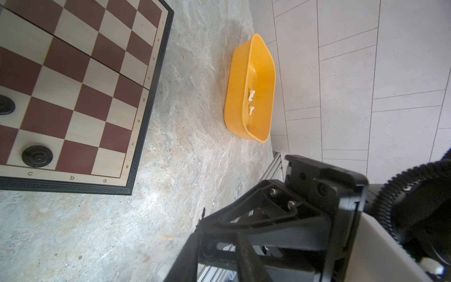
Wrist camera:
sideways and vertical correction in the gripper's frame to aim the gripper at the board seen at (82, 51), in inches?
left by 6.0 / up by 4.0
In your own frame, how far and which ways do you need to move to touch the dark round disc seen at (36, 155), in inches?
left by 6.7 / up by 0.7 / forward by 2.9
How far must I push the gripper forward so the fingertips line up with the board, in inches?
5.8
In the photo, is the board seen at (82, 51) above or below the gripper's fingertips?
above
